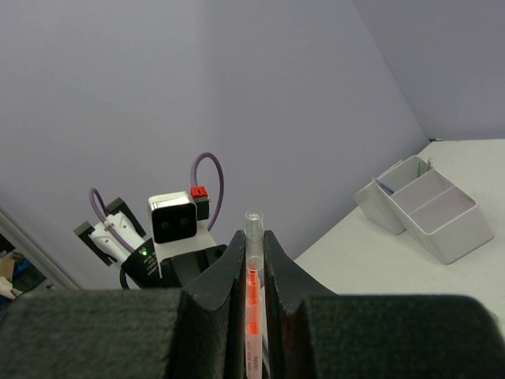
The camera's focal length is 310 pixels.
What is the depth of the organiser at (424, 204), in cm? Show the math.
Physical span ≈ 20.1 cm
Edge pixels: (379, 176), (472, 249)
Span in pixels = √((472 - 379)² + (249 - 176)²) = 118 px
Distance = focal length · physical span / span in pixels = 310 · 20.1 / 118 = 52.8 cm
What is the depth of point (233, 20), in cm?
78.0
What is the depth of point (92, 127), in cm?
73.2
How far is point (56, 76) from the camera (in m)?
0.700
